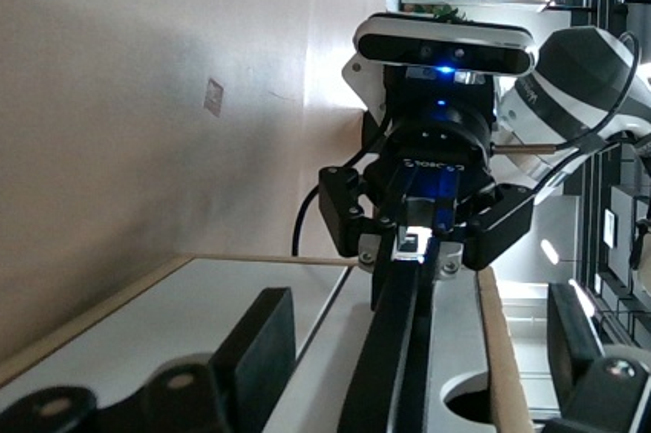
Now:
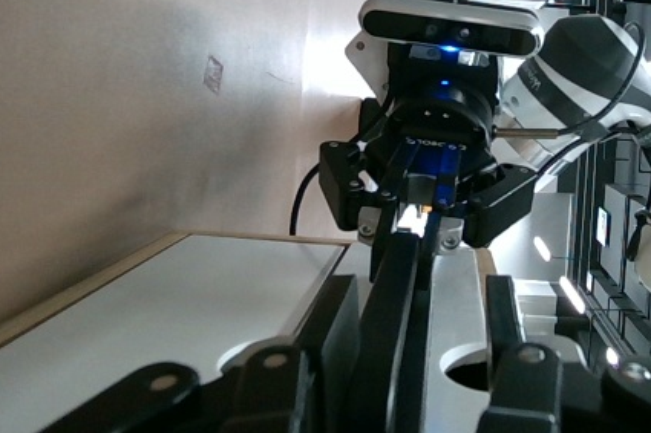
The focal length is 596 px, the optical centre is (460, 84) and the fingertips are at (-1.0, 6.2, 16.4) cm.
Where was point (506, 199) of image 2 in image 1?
[504, 221]
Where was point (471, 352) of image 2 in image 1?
[469, 380]
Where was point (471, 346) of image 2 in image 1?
[471, 374]
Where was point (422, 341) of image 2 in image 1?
[422, 371]
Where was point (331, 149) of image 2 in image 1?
[330, 174]
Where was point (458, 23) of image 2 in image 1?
[452, 44]
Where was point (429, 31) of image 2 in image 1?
[424, 52]
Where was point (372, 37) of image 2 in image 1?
[368, 60]
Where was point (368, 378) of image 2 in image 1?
[366, 411]
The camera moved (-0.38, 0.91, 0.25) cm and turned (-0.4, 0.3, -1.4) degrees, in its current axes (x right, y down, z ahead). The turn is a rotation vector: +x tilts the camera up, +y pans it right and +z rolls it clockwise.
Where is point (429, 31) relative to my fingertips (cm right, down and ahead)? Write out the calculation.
Same point in image 1: (424, 52)
Lens distortion: small
With the camera's turn undone = (424, 52) rotated by (0.4, -0.3, 1.4) degrees = (422, 47)
Disparity in y = 47 - 31 = 16 px
Pixels from centre = 47 - 84 = -37 px
Depth = (focal length * move down - pixels from centre * move ahead) / disparity = (596 * 0.91 - (-37) * 0.25) / 16 = (542.36 - (-9.25)) / 16 = 551.61 / 16 = 34.5 cm
Right of the camera = (x - centre x) * depth / focal length = (429 - 460) * 34.5 / 596 = -1.8 cm
Down from the camera = (y - centre y) * depth / focal length = (31 - 84) * 34.5 / 596 = -3.1 cm
Offset = (right, down, depth) - fingertips = (-1.8, -3.1, 34.5) - (-1.0, 6.2, 16.4) = (-0.8, -9.3, 18.1) cm
Between the fingers? no
